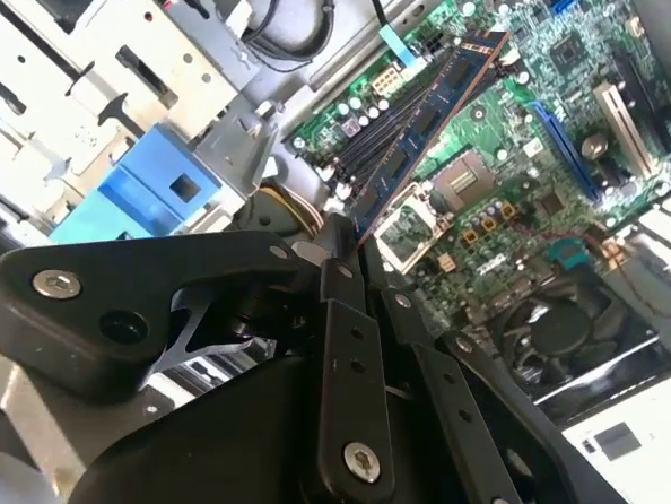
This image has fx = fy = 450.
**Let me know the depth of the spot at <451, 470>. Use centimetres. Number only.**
6.9

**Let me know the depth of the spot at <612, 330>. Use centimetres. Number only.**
29.3

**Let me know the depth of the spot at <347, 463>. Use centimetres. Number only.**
6.1

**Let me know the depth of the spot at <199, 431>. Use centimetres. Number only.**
6.3

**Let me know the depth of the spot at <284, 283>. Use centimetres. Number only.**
10.6

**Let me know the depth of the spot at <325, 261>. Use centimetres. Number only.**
12.0

